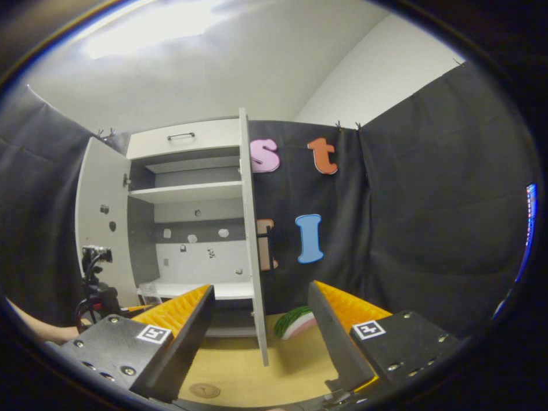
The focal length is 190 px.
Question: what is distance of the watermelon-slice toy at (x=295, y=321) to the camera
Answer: Depth: 0.68 metres.

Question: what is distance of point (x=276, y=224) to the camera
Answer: Depth: 1.01 metres.

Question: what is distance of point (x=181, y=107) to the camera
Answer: Depth: 2.06 metres.

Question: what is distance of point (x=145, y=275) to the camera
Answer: Depth: 0.62 metres.

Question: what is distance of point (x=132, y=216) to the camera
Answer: Depth: 0.59 metres.

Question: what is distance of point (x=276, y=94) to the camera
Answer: Depth: 2.20 metres.

